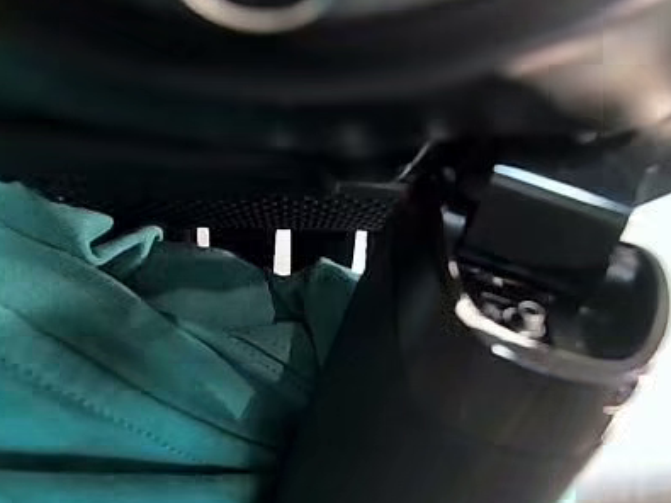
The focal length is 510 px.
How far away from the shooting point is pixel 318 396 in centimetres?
8.9

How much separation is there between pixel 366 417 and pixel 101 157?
5.5 centimetres

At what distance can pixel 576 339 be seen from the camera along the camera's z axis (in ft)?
0.24

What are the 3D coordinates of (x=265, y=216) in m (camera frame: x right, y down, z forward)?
(-0.013, -0.006, 0.095)

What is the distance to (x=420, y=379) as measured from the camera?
0.07 m

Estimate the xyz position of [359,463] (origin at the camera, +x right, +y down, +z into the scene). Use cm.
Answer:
(0.4, 3.4, 7.9)

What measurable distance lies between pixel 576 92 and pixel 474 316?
0.100 ft

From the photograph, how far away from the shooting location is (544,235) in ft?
0.26

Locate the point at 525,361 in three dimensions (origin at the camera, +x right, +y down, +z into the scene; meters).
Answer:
(0.024, 0.014, 0.066)

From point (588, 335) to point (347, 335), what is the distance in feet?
0.12

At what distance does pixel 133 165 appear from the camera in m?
0.08

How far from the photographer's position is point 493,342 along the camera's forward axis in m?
0.07

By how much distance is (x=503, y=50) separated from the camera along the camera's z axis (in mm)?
67

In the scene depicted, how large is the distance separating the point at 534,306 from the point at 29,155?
7.8 centimetres

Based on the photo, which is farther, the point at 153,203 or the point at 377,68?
the point at 153,203

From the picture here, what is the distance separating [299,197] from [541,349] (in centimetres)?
4.9

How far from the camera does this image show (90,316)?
0.09 metres

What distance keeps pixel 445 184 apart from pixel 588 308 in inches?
1.13

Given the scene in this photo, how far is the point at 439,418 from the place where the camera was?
7.2cm

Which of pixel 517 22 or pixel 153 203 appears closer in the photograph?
pixel 517 22
